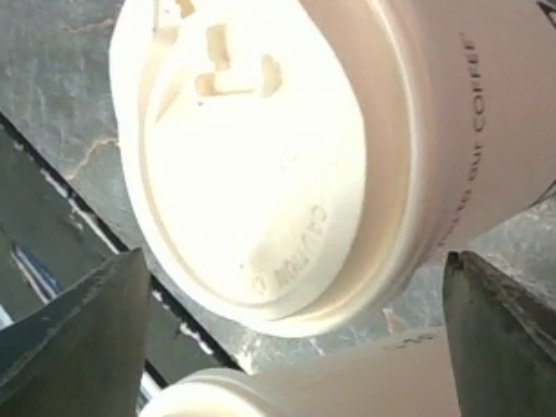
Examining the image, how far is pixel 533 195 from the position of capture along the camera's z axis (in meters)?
0.196

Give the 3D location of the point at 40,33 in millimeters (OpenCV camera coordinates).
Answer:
(-135, -100, 445)

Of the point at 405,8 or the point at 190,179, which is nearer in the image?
the point at 405,8

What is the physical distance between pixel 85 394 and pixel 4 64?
16.36 inches

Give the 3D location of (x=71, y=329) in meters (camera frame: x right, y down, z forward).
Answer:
(-0.027, 0.016, 0.104)

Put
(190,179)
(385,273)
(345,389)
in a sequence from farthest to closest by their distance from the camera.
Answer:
1. (345,389)
2. (190,179)
3. (385,273)

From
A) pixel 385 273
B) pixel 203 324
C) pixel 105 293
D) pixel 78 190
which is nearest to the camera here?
pixel 105 293

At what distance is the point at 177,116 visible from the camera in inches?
6.53

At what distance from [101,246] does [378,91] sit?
32.3 centimetres

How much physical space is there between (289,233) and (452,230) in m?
0.035

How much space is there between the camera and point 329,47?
5.09 inches

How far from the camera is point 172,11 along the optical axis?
0.159 metres

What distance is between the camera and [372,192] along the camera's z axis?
13.3cm

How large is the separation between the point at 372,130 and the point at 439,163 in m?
0.016

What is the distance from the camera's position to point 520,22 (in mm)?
178

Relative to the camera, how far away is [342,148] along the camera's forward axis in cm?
13.2

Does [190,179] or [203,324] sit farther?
[203,324]

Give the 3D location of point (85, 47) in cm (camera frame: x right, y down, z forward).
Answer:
(-10.1, -8.5, 41.3)

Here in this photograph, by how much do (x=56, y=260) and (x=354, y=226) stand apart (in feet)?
1.192

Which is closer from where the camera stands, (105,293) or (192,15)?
(105,293)

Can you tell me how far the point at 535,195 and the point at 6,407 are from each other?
5.99 inches

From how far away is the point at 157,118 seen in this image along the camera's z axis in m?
0.170

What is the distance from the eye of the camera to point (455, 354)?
5.56 inches
